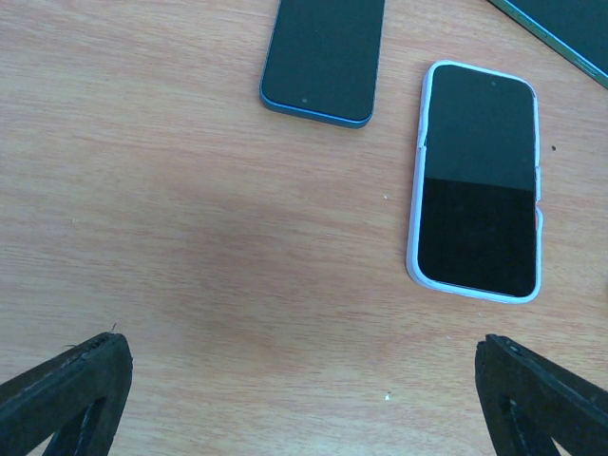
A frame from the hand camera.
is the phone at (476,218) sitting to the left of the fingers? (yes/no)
no

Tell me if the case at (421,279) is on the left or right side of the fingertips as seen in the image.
right

